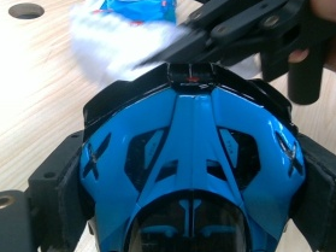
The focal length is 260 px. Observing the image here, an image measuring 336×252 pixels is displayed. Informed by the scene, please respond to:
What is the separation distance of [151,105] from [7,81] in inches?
11.35

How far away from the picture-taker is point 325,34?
130 mm

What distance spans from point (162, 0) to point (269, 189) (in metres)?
0.29

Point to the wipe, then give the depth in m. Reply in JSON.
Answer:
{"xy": [104, 40], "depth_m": 0.127}

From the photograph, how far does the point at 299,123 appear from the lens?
329 millimetres

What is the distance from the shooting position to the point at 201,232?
69 millimetres

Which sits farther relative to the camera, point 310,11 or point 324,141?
point 324,141

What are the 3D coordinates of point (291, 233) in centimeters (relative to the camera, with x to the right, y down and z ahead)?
(10.9, 9.5, 23.2)

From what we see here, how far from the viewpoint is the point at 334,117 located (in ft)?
1.15

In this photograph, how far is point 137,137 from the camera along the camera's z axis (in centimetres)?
6.7

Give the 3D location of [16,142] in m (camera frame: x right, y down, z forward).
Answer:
(-0.143, 0.016, 0.240)

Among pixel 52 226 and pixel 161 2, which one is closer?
pixel 52 226

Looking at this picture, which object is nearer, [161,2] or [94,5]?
[161,2]

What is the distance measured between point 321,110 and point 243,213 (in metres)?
0.34

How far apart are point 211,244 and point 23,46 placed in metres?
0.35

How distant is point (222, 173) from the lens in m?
0.07

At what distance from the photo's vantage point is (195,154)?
2.59 inches

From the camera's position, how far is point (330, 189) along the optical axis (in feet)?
0.21
